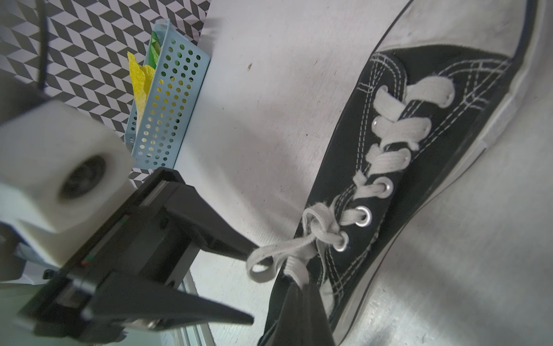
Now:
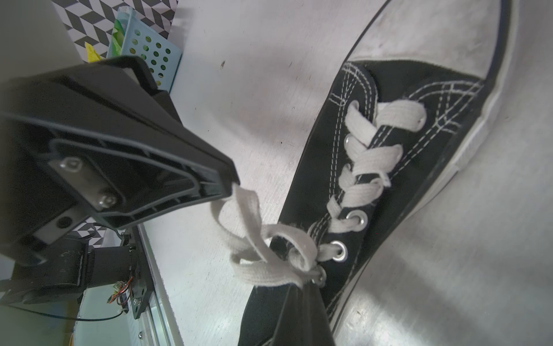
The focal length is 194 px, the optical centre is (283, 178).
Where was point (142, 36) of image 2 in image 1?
[177, 44]
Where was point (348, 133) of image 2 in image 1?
[376, 115]
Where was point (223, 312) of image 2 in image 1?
[249, 295]
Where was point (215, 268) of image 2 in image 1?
hidden
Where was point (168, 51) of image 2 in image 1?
[198, 57]
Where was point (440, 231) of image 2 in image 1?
[468, 209]
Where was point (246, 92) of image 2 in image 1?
[272, 91]
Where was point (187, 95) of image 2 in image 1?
[214, 97]
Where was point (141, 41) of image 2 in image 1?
[176, 49]
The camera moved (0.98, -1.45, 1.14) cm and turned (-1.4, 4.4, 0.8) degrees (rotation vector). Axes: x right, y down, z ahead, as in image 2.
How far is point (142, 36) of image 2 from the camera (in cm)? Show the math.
Match in image 1: (177, 44)
Lens distortion: small, but non-square pixels can throw off triangulation
Depth by eye: about 31.9 cm
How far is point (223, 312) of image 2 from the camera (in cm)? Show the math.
Match in image 1: (249, 295)
Lens distortion: small, but non-square pixels can throw off triangulation
Depth by eye: about 20.2 cm
